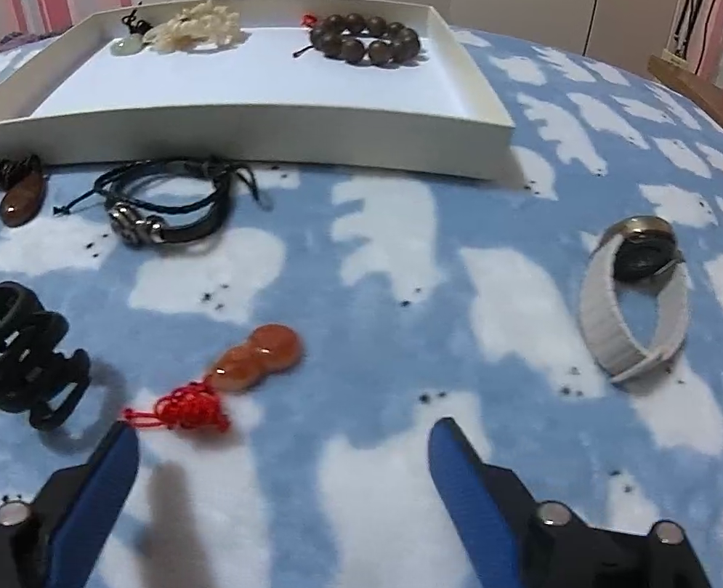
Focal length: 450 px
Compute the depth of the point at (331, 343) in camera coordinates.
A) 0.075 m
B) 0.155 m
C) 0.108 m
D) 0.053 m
B
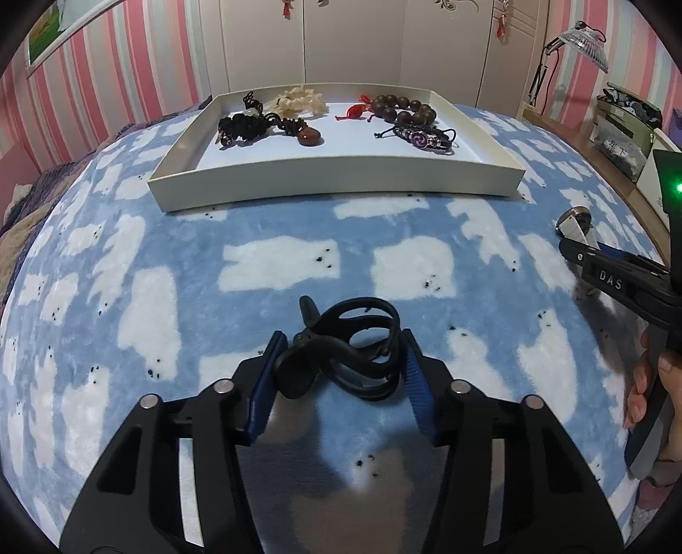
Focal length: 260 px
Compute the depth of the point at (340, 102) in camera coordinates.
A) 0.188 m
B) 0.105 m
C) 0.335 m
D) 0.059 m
C
